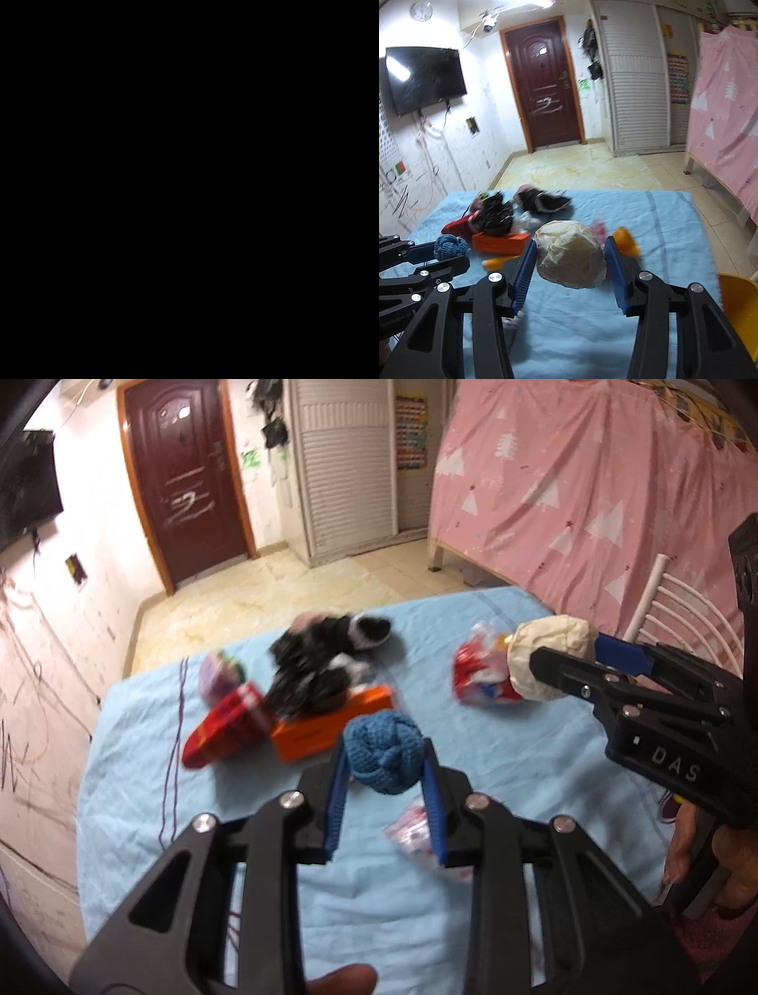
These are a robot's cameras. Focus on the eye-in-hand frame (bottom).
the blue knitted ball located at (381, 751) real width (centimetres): 2.9
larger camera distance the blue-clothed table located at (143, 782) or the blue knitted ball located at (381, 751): blue-clothed table
